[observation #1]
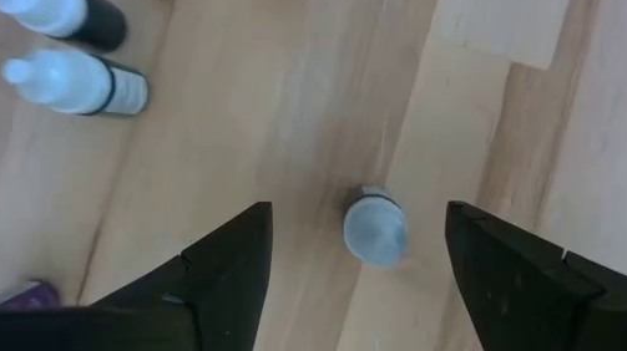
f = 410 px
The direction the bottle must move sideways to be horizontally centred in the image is right.
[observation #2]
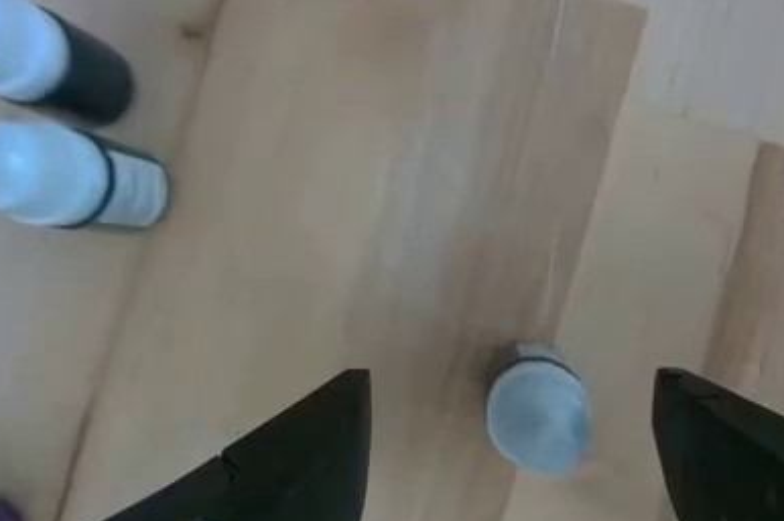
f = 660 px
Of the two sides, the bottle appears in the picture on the left.
